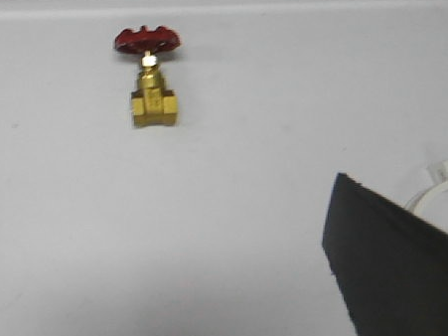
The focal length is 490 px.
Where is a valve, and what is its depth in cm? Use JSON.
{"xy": [154, 103], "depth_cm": 36.4}
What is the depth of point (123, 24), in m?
0.413
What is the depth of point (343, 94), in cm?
40.2
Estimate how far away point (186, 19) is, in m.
0.420
